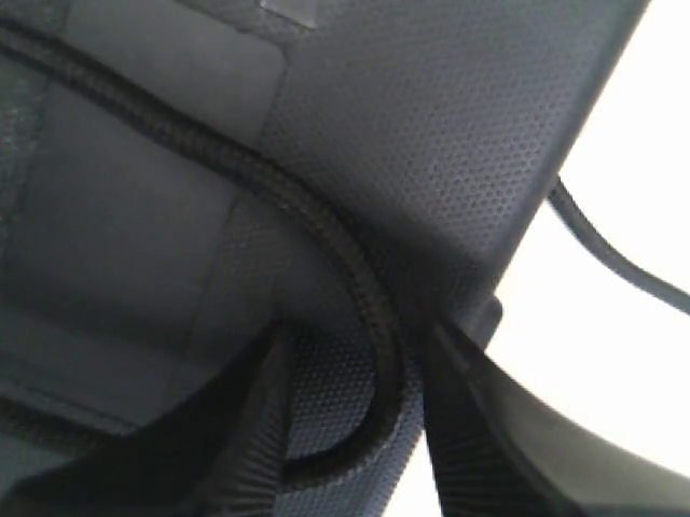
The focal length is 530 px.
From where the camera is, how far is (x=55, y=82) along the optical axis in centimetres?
11.7

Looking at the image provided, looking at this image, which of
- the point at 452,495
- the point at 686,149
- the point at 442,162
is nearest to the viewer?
the point at 452,495

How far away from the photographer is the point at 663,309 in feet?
0.610

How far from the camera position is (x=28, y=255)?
5.01 inches

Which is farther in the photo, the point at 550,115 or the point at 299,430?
the point at 299,430

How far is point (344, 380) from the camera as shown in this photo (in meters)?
0.131

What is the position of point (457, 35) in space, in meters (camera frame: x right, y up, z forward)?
(0.023, 0.041, 0.108)

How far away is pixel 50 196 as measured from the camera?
123 mm

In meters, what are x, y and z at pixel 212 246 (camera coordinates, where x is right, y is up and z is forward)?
(-0.030, -0.002, 0.123)

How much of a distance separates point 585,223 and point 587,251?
1.0 centimetres

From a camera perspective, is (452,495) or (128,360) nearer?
(452,495)

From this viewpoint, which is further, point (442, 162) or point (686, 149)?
point (686, 149)

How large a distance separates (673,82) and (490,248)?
0.101 m

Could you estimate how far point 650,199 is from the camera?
0.178 metres

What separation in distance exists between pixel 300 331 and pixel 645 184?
127mm

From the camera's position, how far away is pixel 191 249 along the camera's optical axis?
12.4cm

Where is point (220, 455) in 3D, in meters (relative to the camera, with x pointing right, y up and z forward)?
(-0.015, -0.026, 0.065)

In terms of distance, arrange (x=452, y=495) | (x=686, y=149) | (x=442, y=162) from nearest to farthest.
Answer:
(x=452, y=495)
(x=442, y=162)
(x=686, y=149)

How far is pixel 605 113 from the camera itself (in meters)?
0.172

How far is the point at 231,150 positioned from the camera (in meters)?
0.114

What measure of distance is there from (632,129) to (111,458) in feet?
0.570

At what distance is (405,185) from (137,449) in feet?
0.244

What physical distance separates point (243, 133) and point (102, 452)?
0.069 metres
